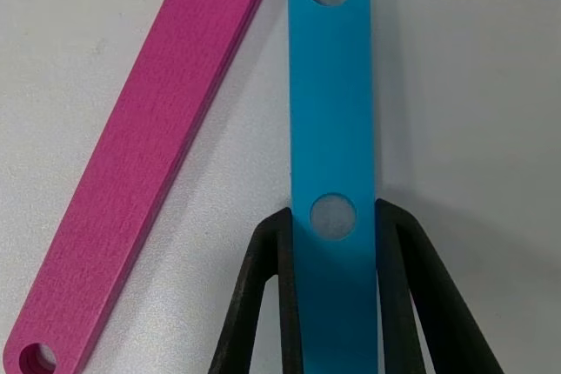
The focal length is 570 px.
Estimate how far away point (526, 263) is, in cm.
13.2
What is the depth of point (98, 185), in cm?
13.0
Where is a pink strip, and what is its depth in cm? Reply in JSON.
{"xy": [146, 156], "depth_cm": 12.9}
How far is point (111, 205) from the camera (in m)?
0.130
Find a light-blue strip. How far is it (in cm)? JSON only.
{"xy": [333, 148], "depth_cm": 12.4}
